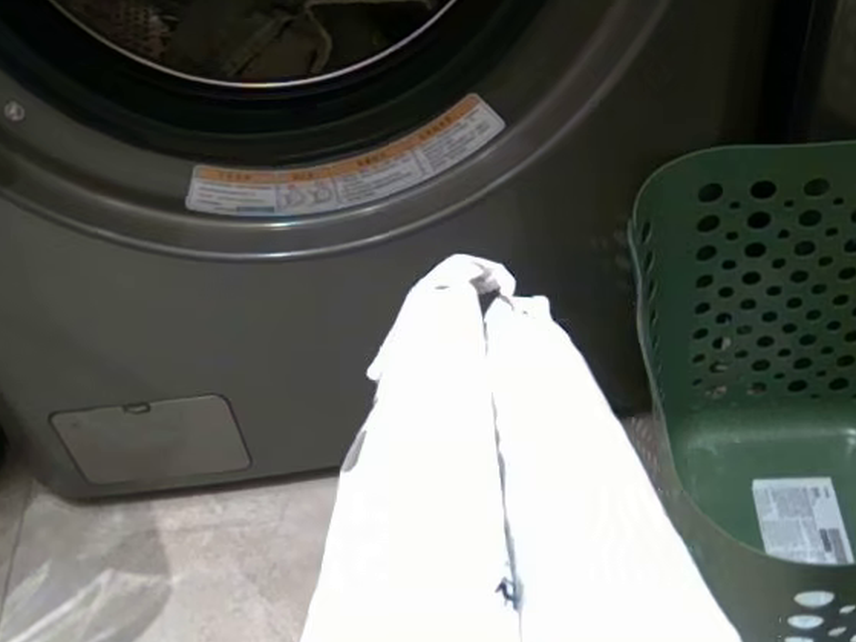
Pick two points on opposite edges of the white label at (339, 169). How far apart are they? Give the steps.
True size ≈ 23.9 cm
Edges: (190, 208), (504, 126)
Apparent size = √((504 − 190)² + (208 − 126)²) = 325 px
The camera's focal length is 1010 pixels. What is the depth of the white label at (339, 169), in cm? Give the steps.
Distance = focal length × true size ÷ apparent size = 1010 × 23.9 ÷ 325 = 74.3 cm
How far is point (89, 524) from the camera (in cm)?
95.9
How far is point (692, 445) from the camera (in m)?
0.919
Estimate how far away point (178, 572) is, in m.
0.914
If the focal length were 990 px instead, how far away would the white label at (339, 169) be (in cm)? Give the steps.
Distance = focal length × true size ÷ apparent size = 990 × 23.9 ÷ 325 = 72.8 cm
